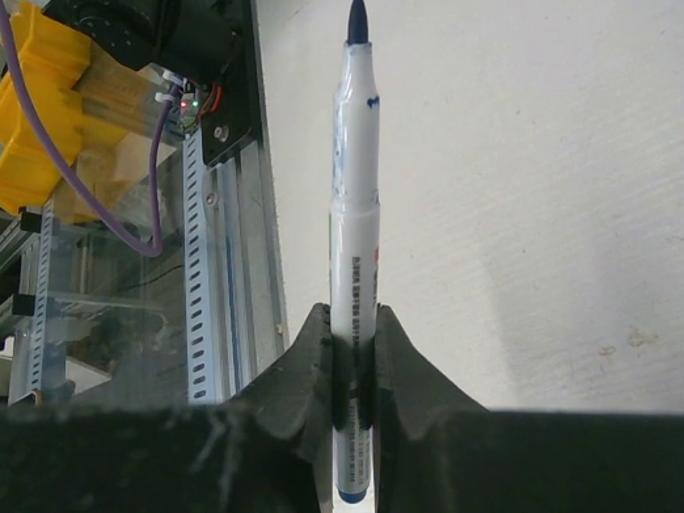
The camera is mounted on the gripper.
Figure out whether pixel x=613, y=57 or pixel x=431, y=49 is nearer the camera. Should be pixel x=613, y=57.
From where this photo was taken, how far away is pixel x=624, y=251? Depth: 8.1 inches.
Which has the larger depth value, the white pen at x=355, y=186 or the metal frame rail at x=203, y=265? The metal frame rail, I'd say.
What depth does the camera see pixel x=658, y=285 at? Approximately 7.7 inches.
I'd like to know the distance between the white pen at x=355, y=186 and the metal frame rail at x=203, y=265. Estimated: 13.7 inches.
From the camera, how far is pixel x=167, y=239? 19.6 inches from the camera.
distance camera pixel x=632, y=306 Approximately 7.9 inches.
